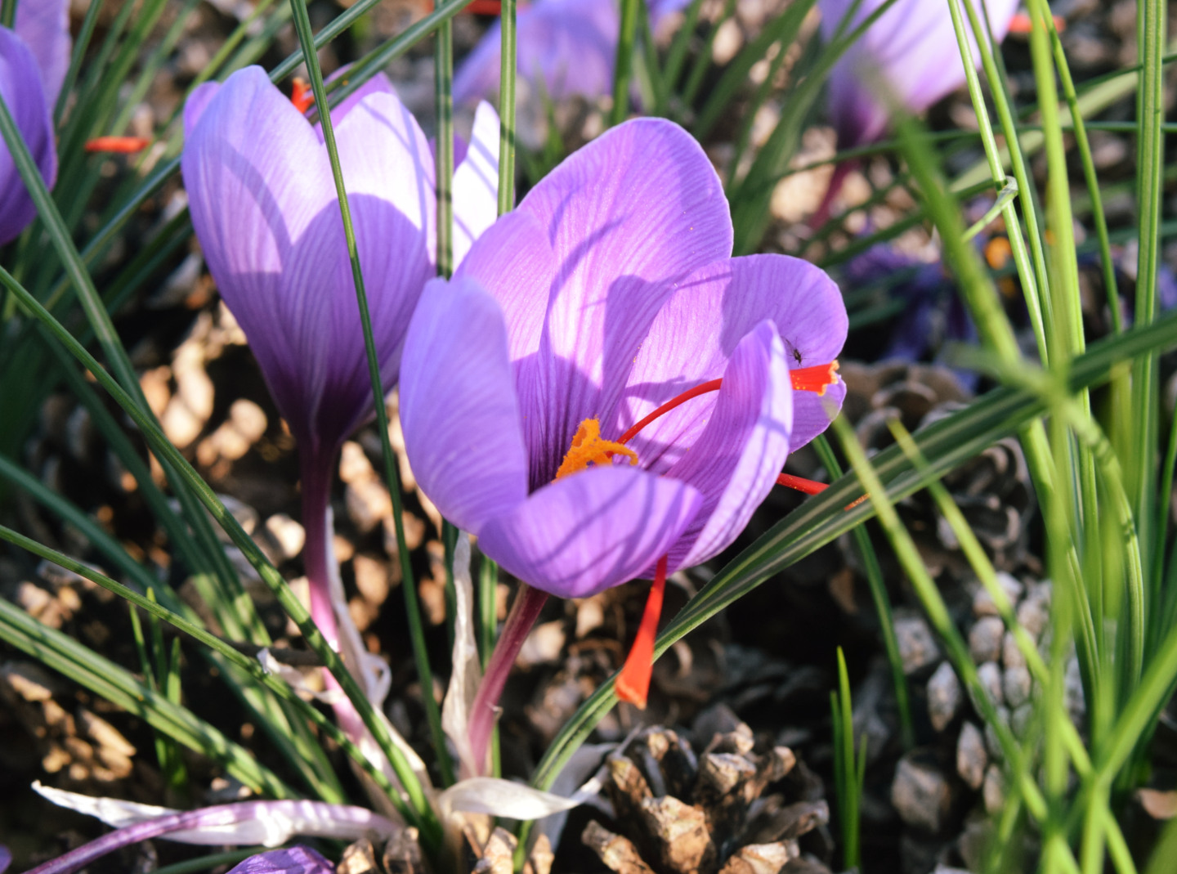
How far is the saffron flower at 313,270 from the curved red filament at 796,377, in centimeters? 6.2 centimeters
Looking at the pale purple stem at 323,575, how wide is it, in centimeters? 0.4 centimeters
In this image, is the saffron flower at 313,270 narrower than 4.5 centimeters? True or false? True
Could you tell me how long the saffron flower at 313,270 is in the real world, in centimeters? 8.0 centimeters
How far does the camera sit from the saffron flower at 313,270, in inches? 5.9 inches
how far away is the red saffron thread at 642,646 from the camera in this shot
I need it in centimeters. 12.4 centimeters
